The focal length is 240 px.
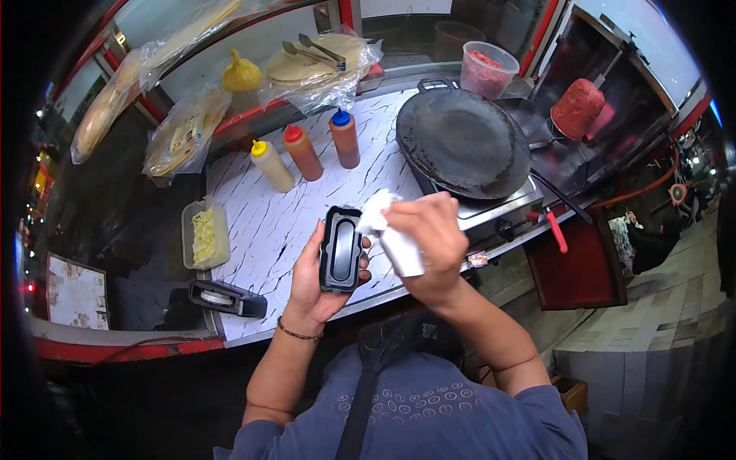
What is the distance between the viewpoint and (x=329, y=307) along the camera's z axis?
0.30 m

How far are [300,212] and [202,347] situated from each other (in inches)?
17.93

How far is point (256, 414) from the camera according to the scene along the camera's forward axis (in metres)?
0.28

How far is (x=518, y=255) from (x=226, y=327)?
5.933 feet

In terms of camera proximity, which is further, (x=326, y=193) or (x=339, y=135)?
(x=326, y=193)

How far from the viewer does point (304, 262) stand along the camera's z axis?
28.4 centimetres

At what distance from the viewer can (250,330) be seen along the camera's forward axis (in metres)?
0.53

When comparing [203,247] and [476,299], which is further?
[203,247]

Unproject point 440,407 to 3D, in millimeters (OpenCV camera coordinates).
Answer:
(79, 207, 228)

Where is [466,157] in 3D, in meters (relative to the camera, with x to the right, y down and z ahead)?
(0.202, -0.183, 0.481)

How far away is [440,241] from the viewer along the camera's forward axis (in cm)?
21.2

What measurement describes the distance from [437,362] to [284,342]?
25.0cm

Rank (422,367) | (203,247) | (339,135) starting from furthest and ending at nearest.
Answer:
(203,247)
(339,135)
(422,367)

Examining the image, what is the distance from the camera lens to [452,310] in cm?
26.9

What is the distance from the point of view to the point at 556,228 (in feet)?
1.75

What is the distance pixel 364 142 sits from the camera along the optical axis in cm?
66.6

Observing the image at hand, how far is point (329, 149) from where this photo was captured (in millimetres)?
659

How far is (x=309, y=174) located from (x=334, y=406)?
21.98 inches

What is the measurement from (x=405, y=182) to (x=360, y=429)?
1.886 feet

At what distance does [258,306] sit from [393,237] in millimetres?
475

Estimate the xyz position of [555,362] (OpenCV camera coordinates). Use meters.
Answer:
(1.463, 1.008, 1.308)

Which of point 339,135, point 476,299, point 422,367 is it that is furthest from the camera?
point 339,135
